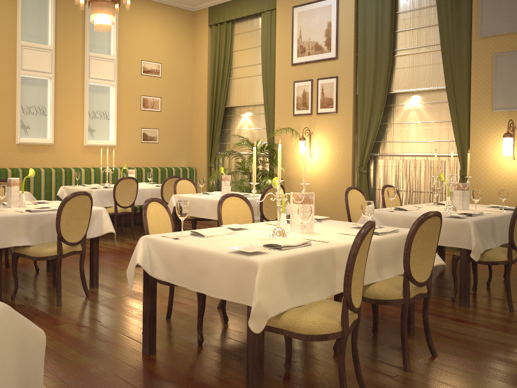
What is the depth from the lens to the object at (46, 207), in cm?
493.0
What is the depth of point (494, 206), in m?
5.67
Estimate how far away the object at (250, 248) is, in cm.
281.6
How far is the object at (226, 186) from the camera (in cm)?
670.6
